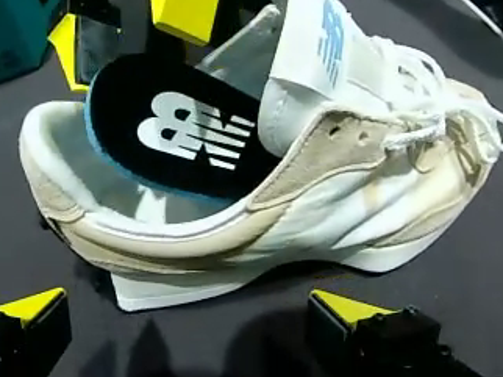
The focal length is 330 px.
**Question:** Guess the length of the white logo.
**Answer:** close to 3.6 centimeters

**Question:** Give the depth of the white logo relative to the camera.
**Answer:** Close to 12.1 centimeters.

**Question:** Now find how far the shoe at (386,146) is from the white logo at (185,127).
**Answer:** Best guess: 7.7 centimeters.

